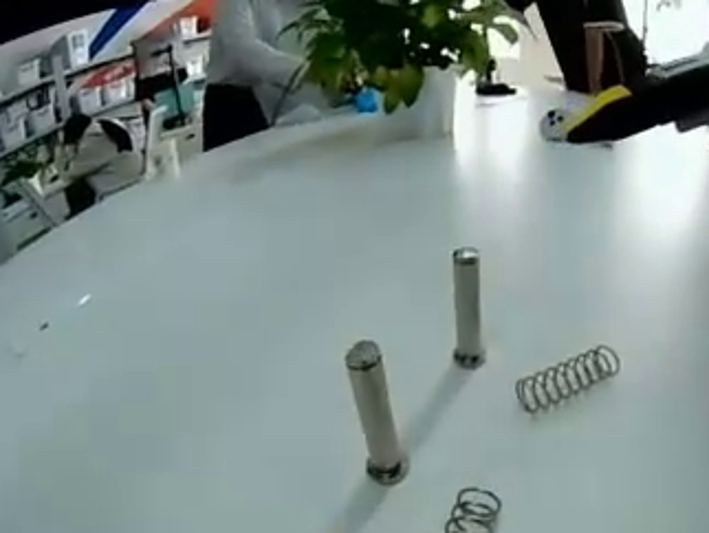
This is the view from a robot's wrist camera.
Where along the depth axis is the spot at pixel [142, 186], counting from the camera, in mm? 1038
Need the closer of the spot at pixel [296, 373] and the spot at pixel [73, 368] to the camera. spot at pixel [296, 373]
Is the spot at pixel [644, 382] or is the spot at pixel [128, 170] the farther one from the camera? spot at pixel [128, 170]
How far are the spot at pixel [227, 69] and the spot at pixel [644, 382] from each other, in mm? 1363
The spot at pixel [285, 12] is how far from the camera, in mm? 1234
